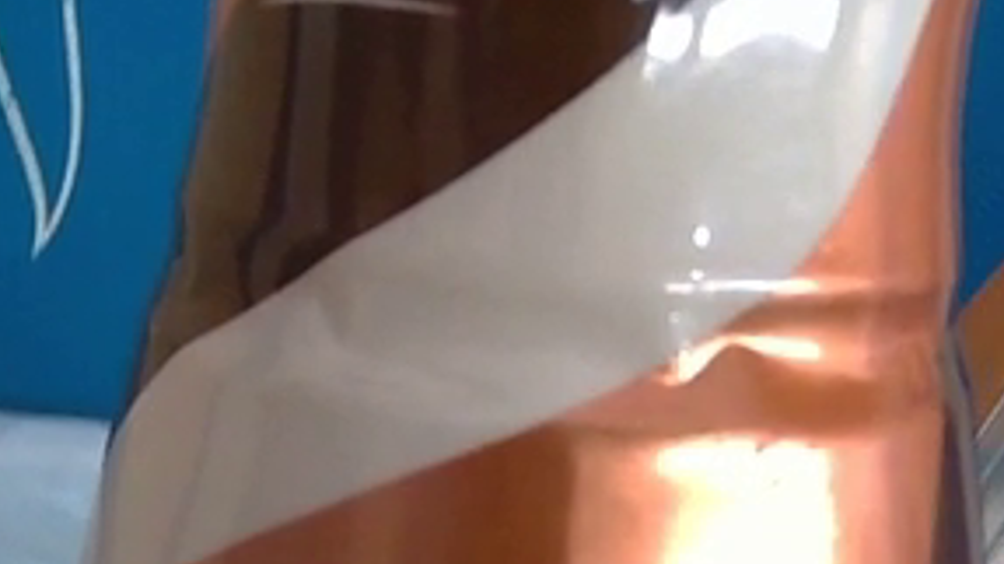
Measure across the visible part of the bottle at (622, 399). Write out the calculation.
Physical span: about 3.9 cm
Edges: (141, 373), (965, 418)
Apparent span = sqrt((965 - 141)^2 + (418 - 373)^2) = 825 px
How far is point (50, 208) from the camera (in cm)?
26.7
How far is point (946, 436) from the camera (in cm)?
6.3
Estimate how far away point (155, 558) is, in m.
0.06
